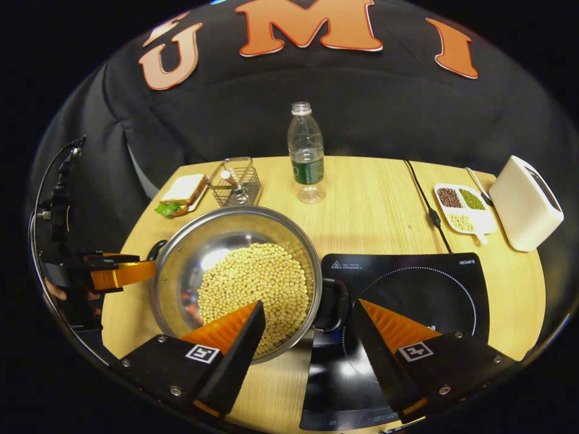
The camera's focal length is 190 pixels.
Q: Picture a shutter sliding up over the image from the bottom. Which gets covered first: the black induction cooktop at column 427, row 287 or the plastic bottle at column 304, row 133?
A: the black induction cooktop
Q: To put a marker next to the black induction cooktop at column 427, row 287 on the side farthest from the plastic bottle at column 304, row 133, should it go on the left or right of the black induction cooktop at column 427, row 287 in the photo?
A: right
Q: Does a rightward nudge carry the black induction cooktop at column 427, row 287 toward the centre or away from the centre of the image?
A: away from the centre
